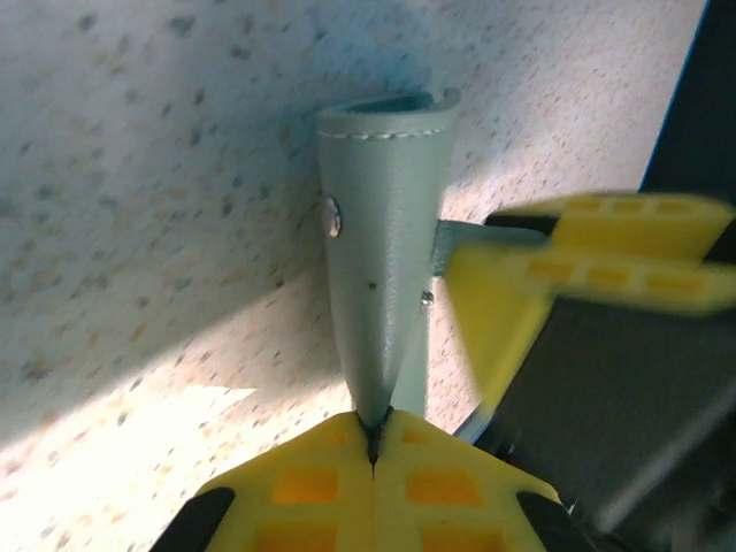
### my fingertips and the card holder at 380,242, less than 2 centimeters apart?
No.

